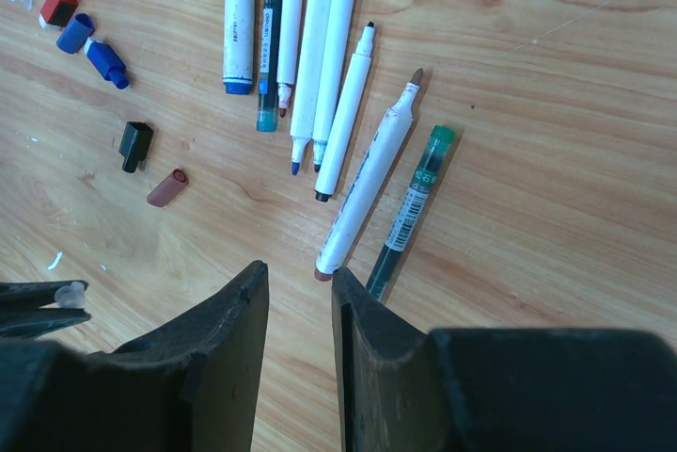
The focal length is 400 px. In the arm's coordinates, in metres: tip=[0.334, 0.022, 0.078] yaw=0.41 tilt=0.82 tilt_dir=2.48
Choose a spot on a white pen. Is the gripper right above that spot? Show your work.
White pen: pixel (361, 56)
Spot straight below the gripper: (362, 238)
Offset right in the image ≈ 0.002 m
Offset up in the image ≈ 0.085 m
Image right, in the arm's axes = (cos(yaw), sin(yaw)) = (cos(0.41), sin(0.41)) = (0.917, 0.399)
Image up, in the arm's axes = (-sin(yaw), cos(yaw)) = (-0.399, 0.917)
Move = offset right × image right + offset up × image up = 0.002 × (0.917, 0.399) + 0.085 × (-0.399, 0.917) = (-0.032, 0.079) m
New position = tip + move = (0.334, 0.022) + (-0.032, 0.079) = (0.302, 0.101) m
Distance to move = √((-0.032)² + 0.079²) = 0.085 m
Lined up (within 0.02 m)? 0.085 ≥ 0.02, so no
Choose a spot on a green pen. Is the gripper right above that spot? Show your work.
Green pen: pixel (436, 151)
Spot straight below the gripper: (362, 238)
Offset right in the image ≈ 0.038 m
Offset up in the image ≈ 0.044 m
Image right, in the arm's axes = (cos(yaw), sin(yaw)) = (cos(0.41), sin(0.41)) = (0.917, 0.399)
Image up, in the arm's axes = (-sin(yaw), cos(yaw)) = (-0.399, 0.917)
Move = offset right × image right + offset up × image up = 0.038 × (0.917, 0.399) + 0.044 × (-0.399, 0.917) = (0.017, 0.056) m
New position = tip + move = (0.334, 0.022) + (0.017, 0.056) = (0.351, 0.078) m
Distance to move = √(0.017² + 0.056²) = 0.059 m
Lined up (within 0.02 m)? 0.059 ≥ 0.02, so no
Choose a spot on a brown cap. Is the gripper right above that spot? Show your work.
Brown cap: pixel (173, 184)
Spot straight below the gripper: (362, 238)
Offset right in the image ≈ -0.124 m
Offset up in the image ≈ 0.024 m
Image right, in the arm's axes = (cos(yaw), sin(yaw)) = (cos(0.41), sin(0.41)) = (0.917, 0.399)
Image up, in the arm's axes = (-sin(yaw), cos(yaw)) = (-0.399, 0.917)
Move = offset right × image right + offset up × image up = -0.124 × (0.917, 0.399) + 0.024 × (-0.399, 0.917) = (-0.123, -0.027) m
New position = tip + move = (0.334, 0.022) + (-0.123, -0.027) = (0.211, -0.005) m
Distance to move = √((-0.123)² + (-0.027)²) = 0.126 m
Lined up (within 0.02 m)? 0.126 ≥ 0.02, so no
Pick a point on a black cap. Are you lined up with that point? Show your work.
Black cap: pixel (137, 137)
Spot straight below the gripper: (362, 238)
Offset right in the image ≈ -0.150 m
Offset up in the image ≈ 0.053 m
Image right, in the arm's axes = (cos(yaw), sin(yaw)) = (cos(0.41), sin(0.41)) = (0.917, 0.399)
Image up, in the arm's axes = (-sin(yaw), cos(yaw)) = (-0.399, 0.917)
Move = offset right × image right + offset up × image up = -0.150 × (0.917, 0.399) + 0.053 × (-0.399, 0.917) = (-0.159, -0.011) m
New position = tip + move = (0.334, 0.022) + (-0.159, -0.011) = (0.175, 0.011) m
Distance to move = √((-0.159)² + (-0.011)²) = 0.159 m
Lined up (within 0.02 m)? 0.159 ≥ 0.02, so no
